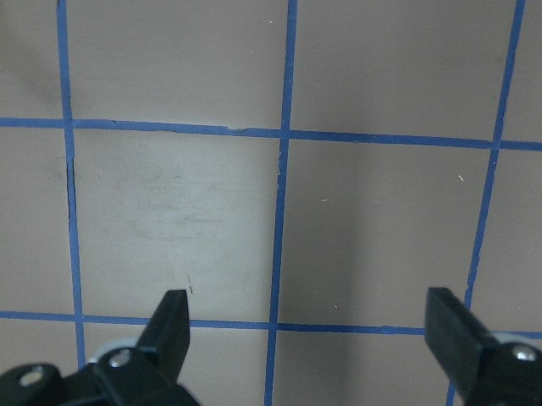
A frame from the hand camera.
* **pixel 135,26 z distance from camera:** 415 millimeters
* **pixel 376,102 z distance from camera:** 437 millimeters
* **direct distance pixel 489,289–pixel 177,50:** 463 millimeters
